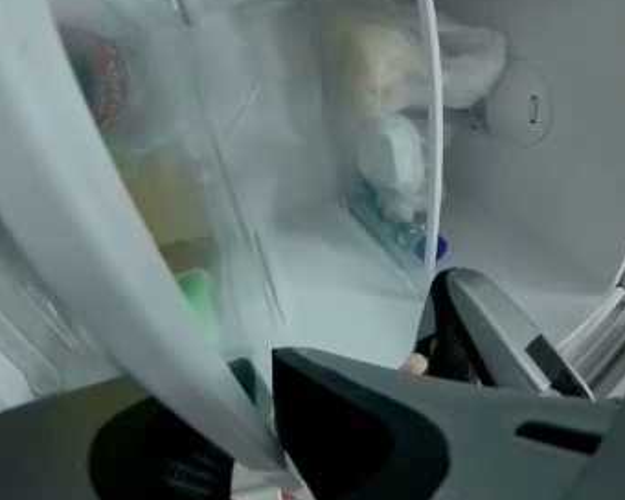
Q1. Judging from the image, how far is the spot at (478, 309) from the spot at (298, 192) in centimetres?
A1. 43.9 cm

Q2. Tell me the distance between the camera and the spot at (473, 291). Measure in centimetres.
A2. 13.9 cm

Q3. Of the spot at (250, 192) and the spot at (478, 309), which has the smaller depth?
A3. the spot at (478, 309)

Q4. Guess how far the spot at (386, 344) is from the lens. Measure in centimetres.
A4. 32.8 cm

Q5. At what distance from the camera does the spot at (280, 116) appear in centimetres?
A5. 43.8 cm

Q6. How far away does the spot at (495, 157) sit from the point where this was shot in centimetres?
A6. 40.5 cm

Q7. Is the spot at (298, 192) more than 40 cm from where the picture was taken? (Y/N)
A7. Y

